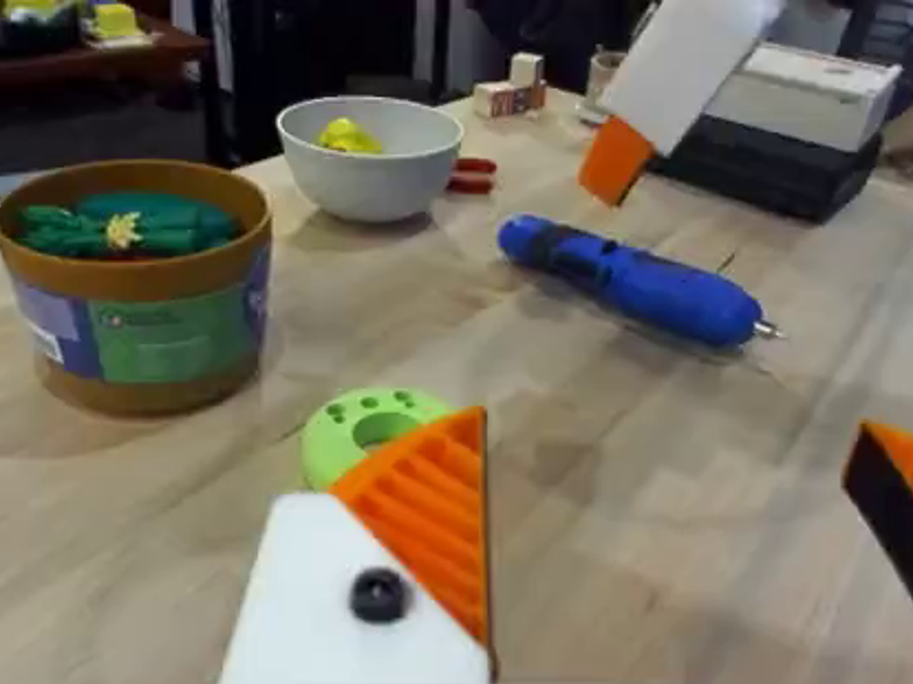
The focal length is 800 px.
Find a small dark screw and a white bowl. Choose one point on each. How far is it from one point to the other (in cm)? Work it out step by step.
Small dark screw: at (382, 588), depth ≈ 13.2 cm
White bowl: at (387, 186), depth ≈ 61.7 cm
Difference across the image ≈ 20.6 cm
Depth difference = 61.7 - 13.2 = 48.5 cm
Distance = sqrt(difference across the image^2 + depth difference^2) = sqrt(20.6^2 + 48.5^2) = 52.7 cm
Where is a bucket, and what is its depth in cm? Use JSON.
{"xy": [146, 327], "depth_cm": 40.2}
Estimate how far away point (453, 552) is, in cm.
14.8
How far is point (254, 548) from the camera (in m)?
0.374
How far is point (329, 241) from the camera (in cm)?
63.9
